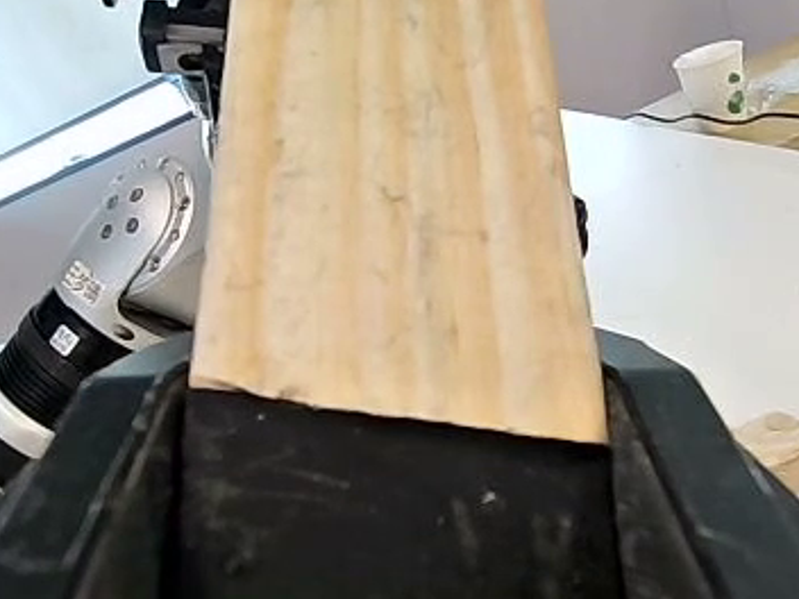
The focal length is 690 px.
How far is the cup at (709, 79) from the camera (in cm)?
77.1
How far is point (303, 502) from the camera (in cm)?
7.0
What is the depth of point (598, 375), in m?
0.07
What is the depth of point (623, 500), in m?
0.07
